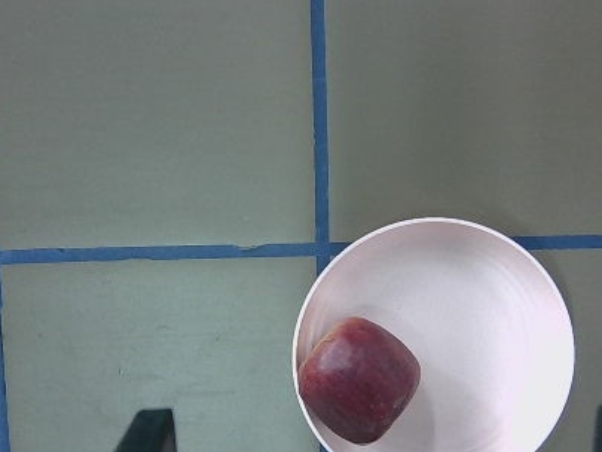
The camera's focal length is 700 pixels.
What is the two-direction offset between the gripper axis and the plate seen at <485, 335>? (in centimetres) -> 9.1 centimetres right and 8.9 centimetres down
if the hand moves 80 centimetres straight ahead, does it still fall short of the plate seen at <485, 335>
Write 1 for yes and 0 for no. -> 0
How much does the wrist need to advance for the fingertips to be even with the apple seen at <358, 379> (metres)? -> Around 0.260 metres
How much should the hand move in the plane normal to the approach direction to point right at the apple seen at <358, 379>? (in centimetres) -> 0.1 centimetres left and 9.3 centimetres down
